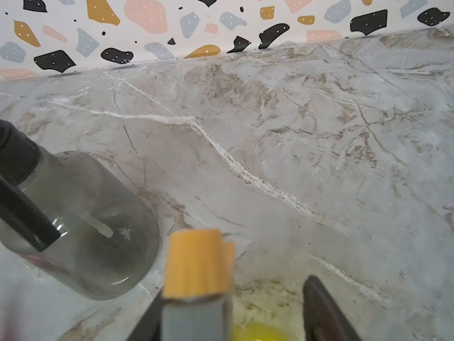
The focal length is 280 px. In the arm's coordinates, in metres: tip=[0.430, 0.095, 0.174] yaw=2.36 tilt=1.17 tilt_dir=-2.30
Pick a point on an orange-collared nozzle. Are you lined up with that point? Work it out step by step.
Orange-collared nozzle: pixel (194, 273)
Where the gripper would land, going straight down: (244, 292)
Error right in the picture ≈ -0.007 m
Error up in the picture ≈ -0.004 m
Picture right, in the arm's axes = (cos(yaw), sin(yaw)) = (cos(2.36), sin(2.36)) = (-0.710, 0.704)
Picture up, in the arm's axes = (-sin(yaw), cos(yaw)) = (-0.704, -0.710)
Move = error right * picture right + error up * picture up = -0.007 * (-0.710, 0.704) + (-0.004) * (-0.704, -0.710) = (0.008, -0.002) m
New position = tip + move = (0.430, 0.095) + (0.008, -0.002) = (0.438, 0.093) m
Distance to move = sqrt(0.008^2 + (-0.002)^2) = 0.008 m
Lined up (within 0.02 m)? 0.008 < 0.02, so yes
